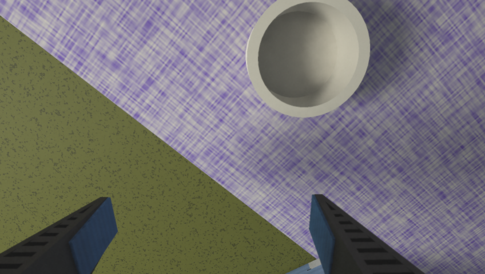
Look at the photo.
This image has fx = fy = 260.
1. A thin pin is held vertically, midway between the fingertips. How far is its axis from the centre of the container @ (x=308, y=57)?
approximately 7 centimetres
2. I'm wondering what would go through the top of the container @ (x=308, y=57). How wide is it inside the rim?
approximately 4 centimetres
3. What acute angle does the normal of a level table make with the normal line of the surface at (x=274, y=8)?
approximately 0°
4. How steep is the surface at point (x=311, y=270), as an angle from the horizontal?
approximately 90°
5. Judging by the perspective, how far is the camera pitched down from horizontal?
approximately 72°
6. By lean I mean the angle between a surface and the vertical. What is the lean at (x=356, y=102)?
approximately 90°
